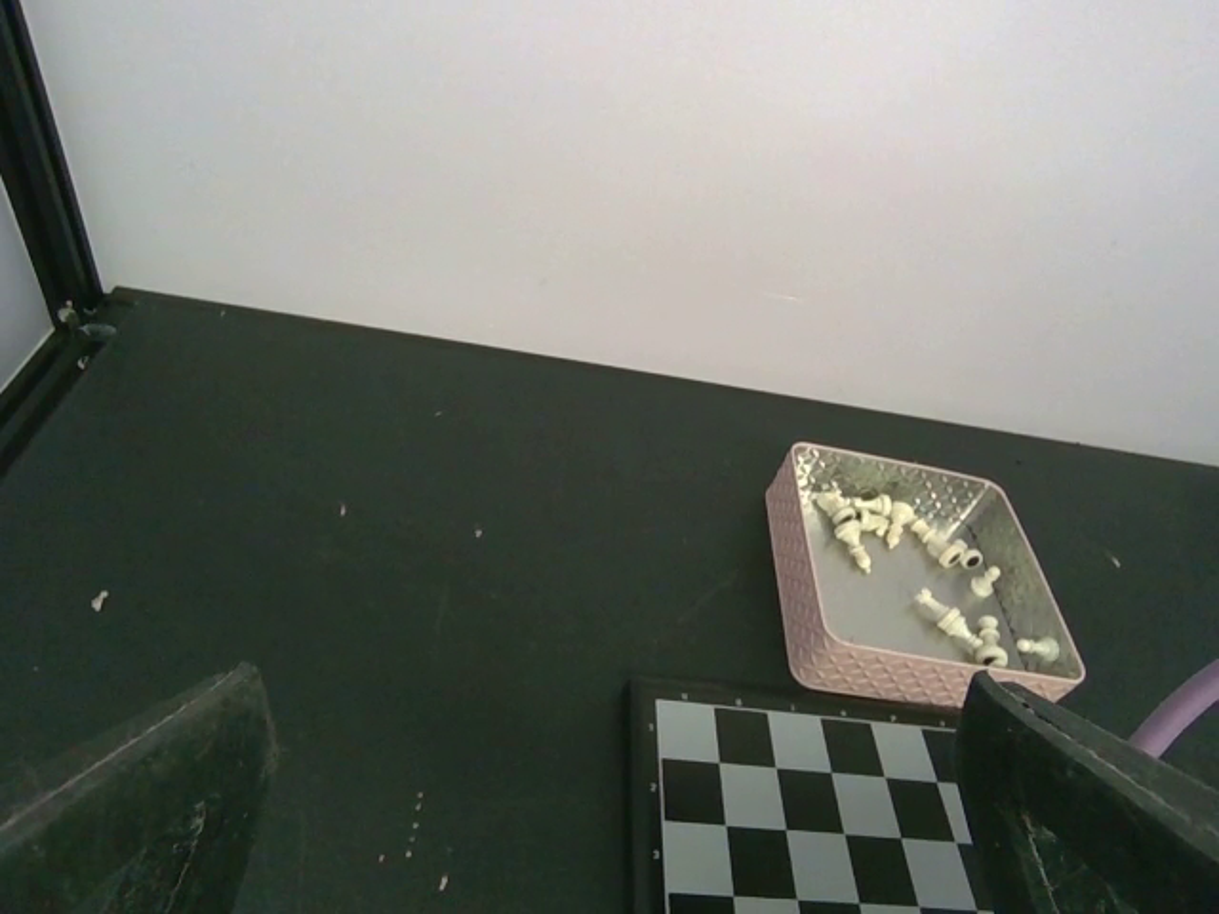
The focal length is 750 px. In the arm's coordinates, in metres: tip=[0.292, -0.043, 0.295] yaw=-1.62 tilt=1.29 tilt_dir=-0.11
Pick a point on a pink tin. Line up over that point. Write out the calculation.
Pink tin: pixel (915, 671)
Going straight down, the gripper lands: below the image
Error right in the image ≈ 0.235 m
Error up in the image ≈ 0.195 m
Image right, in the arm's axes = (cos(yaw), sin(yaw)) = (cos(-1.62), sin(-1.62)) = (-0.049, -0.999)
Image up, in the arm's axes = (-sin(yaw), cos(yaw)) = (0.999, -0.049)
Move = error right × image right + error up × image up = 0.235 × (-0.049, -0.999) + 0.195 × (0.999, -0.049) = (0.183, -0.244) m
Target = tip + move = (0.292, -0.043) + (0.183, -0.244) = (0.475, -0.287) m
Length of the move = √(0.183² + (-0.244)²) = 0.305 m
Already lined up (within 0.02 m)? 0.305 ≥ 0.02, so no
